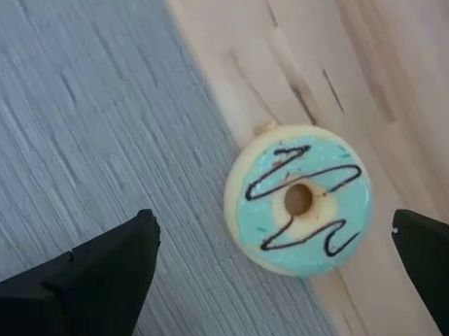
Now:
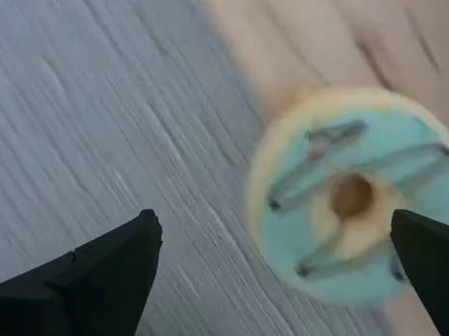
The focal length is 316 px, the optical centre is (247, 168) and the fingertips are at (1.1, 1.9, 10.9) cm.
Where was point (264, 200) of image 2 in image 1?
[242, 194]
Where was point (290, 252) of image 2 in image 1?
[257, 234]
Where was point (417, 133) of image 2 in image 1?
[341, 155]
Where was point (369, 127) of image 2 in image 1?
[312, 150]
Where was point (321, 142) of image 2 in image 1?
[282, 158]
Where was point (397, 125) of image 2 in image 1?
[328, 149]
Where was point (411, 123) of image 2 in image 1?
[336, 148]
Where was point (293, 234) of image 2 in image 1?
[259, 221]
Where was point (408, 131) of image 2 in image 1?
[335, 154]
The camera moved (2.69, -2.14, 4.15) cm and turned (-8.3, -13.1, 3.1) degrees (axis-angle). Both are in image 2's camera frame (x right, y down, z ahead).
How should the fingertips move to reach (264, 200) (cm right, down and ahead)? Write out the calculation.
Same point in image 1: (242, 194)
Lens distortion: small
Without the rotation = (242, 194) rotated by (8.3, 13.1, -3.1) degrees = (316, 146)
Disparity in y = 146 - 200 = -54 px
Pixels from centre = 146 - 168 = -22 px
Depth = (focal length * move down - pixels from centre * move ahead) / disparity = (316 * (-2.14) - (-22) * 4.15) / (-54) = (-676.24 - (-91.3)) / (-54) = -584.94 / (-54) = 10.8 cm
Right of the camera = (x - centre x) * depth / focal length = (264 - 247) * 10.8 / 316 = 0.6 cm
Down from the camera = (y - centre y) * depth / focal length = (200 - 168) * 10.8 / 316 = 1.1 cm
Offset = (right, down, depth) - fingertips = (0.6, 1.1, 10.8) - (1.1, 1.9, 10.9) = (-0.5, -0.8, -0.1) cm
Would closing now pinch that exact spot? yes
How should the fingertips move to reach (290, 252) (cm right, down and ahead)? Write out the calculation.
Same point in image 1: (257, 234)
Lens distortion: small
Without the rotation = (257, 234) rotated by (8.3, 13.1, -3.1) degrees = (333, 186)
Disparity in y = 186 - 252 = -66 px
Pixels from centre = 186 - 168 = 18 px
Depth = (focal length * move down - pixels from centre * move ahead) / disparity = (316 * (-2.14) - 18 * 4.15) / (-66) = (-676.24 - 74.7) / (-66) = -750.94 / (-66) = 11.4 cm
Right of the camera = (x - centre x) * depth / focal length = (290 - 247) * 11.4 / 316 = 1.6 cm
Down from the camera = (y - centre y) * depth / focal length = (252 - 168) * 11.4 / 316 = 3.0 cm
Offset = (right, down, depth) - fingertips = (1.6, 3.0, 11.4) - (1.1, 1.9, 10.9) = (0.5, 1.1, 0.5) cm
Would closing now pinch that exact spot? maybe
